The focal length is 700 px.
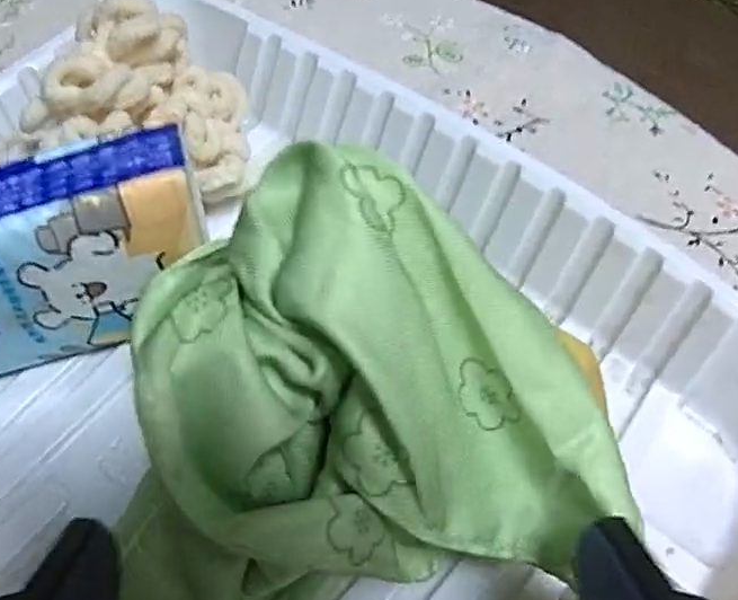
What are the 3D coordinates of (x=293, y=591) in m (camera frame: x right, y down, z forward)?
(-0.015, 0.058, 0.130)

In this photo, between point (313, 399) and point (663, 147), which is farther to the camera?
point (663, 147)

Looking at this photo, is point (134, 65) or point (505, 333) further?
point (134, 65)

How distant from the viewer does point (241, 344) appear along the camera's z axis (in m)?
0.105

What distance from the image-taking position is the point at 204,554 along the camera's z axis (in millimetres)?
122

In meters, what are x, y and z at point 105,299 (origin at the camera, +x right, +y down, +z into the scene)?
(-0.064, -0.001, 0.159)

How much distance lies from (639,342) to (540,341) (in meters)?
0.078

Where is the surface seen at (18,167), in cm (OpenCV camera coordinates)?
(-8.0, -3.1, 14.2)

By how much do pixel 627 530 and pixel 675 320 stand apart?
92 mm

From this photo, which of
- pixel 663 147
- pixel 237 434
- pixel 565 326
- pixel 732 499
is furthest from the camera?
pixel 663 147

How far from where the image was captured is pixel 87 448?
0.162m

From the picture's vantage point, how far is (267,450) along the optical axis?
10.6cm

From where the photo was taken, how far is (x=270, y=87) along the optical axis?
22.0 centimetres

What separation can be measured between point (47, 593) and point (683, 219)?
0.213m

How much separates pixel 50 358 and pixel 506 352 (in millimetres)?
120

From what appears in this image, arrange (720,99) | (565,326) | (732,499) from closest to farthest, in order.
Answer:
(732,499) → (565,326) → (720,99)

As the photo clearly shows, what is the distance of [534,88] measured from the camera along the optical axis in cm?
24.7

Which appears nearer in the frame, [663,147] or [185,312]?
[185,312]

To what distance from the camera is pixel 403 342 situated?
0.107 metres

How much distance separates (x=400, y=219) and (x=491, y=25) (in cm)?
19.3

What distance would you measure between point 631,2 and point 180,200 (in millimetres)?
1254

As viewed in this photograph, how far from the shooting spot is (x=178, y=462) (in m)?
0.108

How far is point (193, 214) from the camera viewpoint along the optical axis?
153 millimetres
